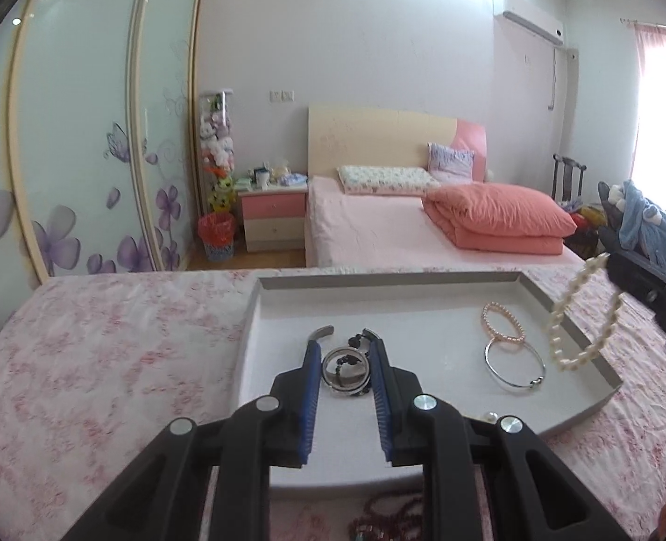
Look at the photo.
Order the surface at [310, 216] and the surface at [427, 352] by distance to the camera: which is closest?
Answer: the surface at [427, 352]
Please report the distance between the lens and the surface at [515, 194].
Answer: 1134 mm
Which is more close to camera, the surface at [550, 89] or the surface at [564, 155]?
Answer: the surface at [550, 89]
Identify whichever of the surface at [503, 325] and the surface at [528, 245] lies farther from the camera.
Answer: the surface at [528, 245]
